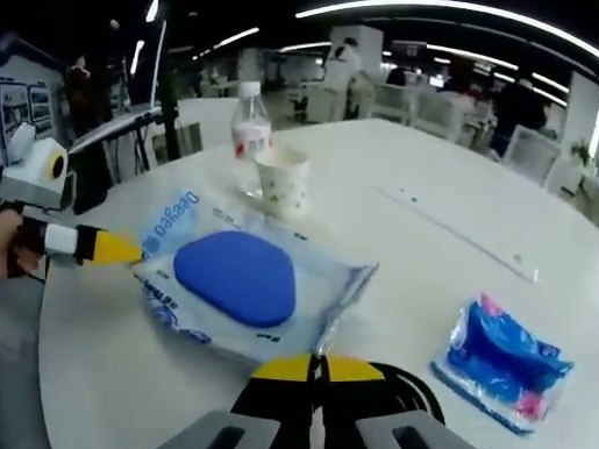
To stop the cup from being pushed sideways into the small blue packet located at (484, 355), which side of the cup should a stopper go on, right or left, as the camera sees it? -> right
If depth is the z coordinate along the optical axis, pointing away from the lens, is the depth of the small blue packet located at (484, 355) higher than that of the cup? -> no
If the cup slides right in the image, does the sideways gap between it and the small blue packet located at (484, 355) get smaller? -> yes
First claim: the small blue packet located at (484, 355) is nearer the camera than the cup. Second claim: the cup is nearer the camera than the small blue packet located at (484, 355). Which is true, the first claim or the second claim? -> the first claim
